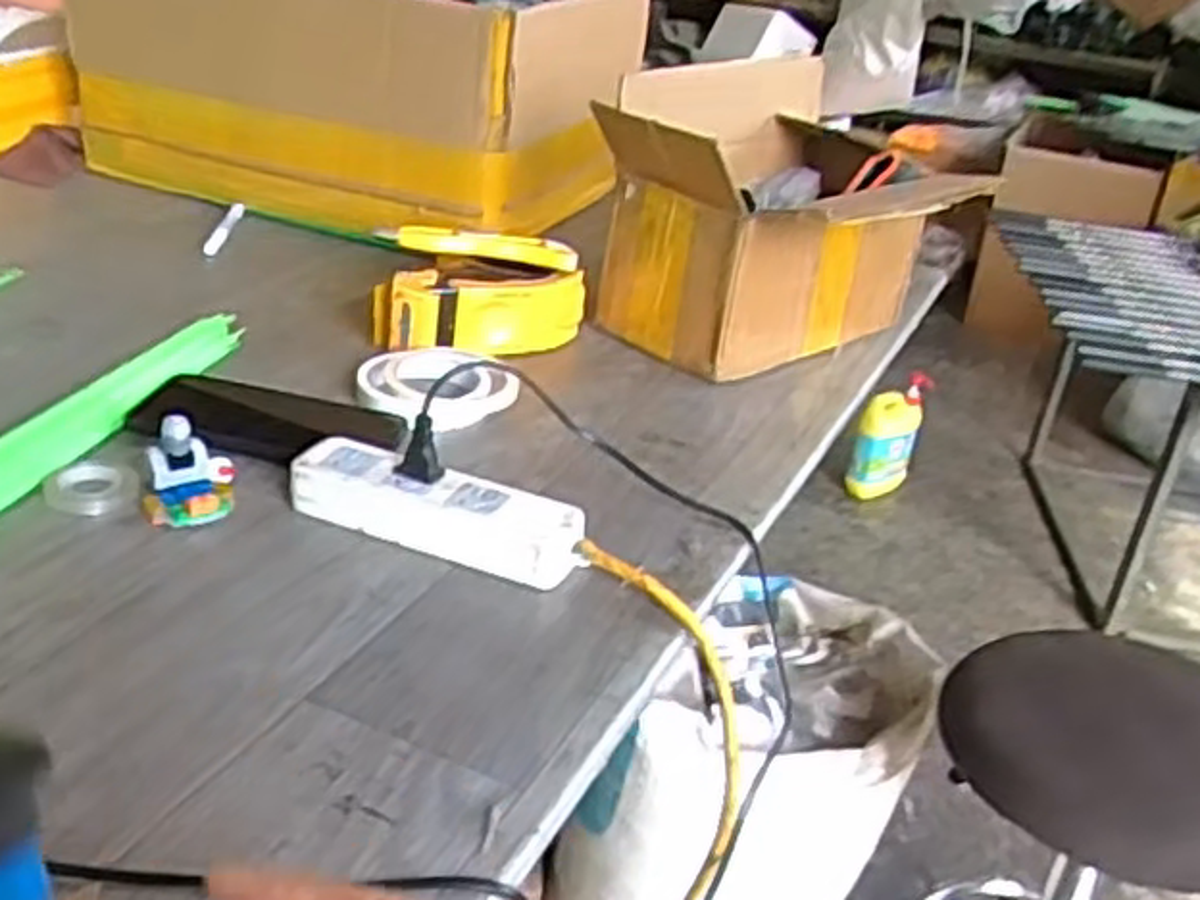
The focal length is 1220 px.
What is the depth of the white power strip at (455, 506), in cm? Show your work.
Endpoints: (290, 472), (586, 561)
Physical span: about 17.4 cm
Span in pixels = sqrt((586 - 290)^2 + (561 - 472)^2) = 309 px
Distance from the camera = focal length * physical span / span in pixels = 1220 * 17.4 / 309 = 68.7 cm
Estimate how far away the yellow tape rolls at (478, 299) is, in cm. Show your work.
Endpoints: (372, 290), (584, 303)
Physical span: about 16.0 cm
Span in pixels = sqrt((584 - 372)^2 + (303 - 290)^2) = 212 px
Distance from the camera = focal length * physical span / span in pixels = 1220 * 16.0 / 212 = 92.1 cm
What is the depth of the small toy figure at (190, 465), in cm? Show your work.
Endpoints: (180, 413), (180, 528)
Physical span: about 6.4 cm
Span in pixels = 528 - 413 = 115 px
Distance from the camera = focal length * physical span / span in pixels = 1220 * 6.4 / 115 = 67.9 cm
